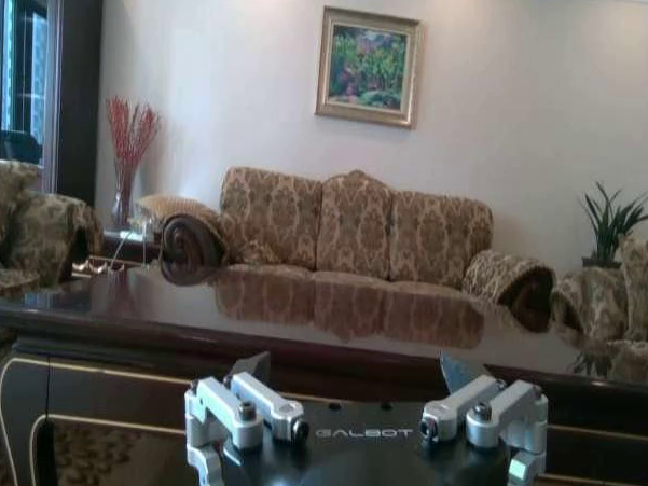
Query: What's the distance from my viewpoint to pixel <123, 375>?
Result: Maybe 0.847 meters.
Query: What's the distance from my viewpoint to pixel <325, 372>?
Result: Maybe 0.830 meters.
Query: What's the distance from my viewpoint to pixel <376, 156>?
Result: Maybe 2.902 meters.
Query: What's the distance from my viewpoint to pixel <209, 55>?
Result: Maybe 2.932 meters.
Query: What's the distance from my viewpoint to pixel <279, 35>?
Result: Maybe 2.904 meters.
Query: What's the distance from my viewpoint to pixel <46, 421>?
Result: Maybe 0.854 meters.
